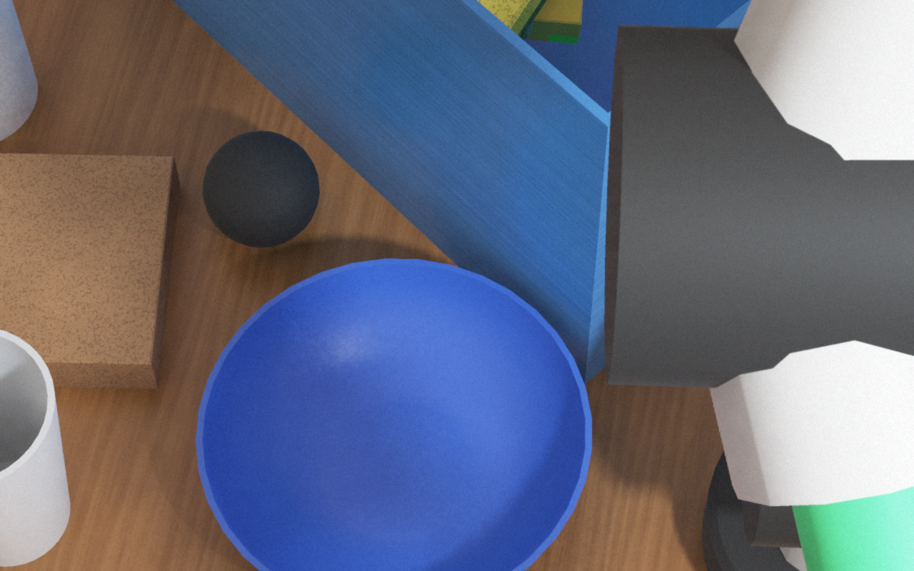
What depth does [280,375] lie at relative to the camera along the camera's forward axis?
1019 millimetres

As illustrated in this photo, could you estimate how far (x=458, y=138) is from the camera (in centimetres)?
96.6

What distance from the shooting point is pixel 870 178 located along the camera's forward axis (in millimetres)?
530

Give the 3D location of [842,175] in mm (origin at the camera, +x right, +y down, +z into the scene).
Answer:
(94, -27, 531)

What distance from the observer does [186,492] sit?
3.313ft

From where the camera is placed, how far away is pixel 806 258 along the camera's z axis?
0.53 metres

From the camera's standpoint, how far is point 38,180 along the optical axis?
1063 mm

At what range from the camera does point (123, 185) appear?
1.06 m

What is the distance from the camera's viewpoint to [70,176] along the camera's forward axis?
1.06 m

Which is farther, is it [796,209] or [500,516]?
[500,516]

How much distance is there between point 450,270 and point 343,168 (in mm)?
113

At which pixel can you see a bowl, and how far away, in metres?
(394, 425), 1.021 metres

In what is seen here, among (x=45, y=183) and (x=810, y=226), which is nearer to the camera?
(x=810, y=226)

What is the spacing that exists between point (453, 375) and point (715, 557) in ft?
0.51

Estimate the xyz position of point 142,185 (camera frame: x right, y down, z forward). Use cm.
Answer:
(-15.3, -4.9, 106.1)

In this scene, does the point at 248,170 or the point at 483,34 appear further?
the point at 248,170

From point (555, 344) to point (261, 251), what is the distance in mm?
167

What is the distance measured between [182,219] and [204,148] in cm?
4.3
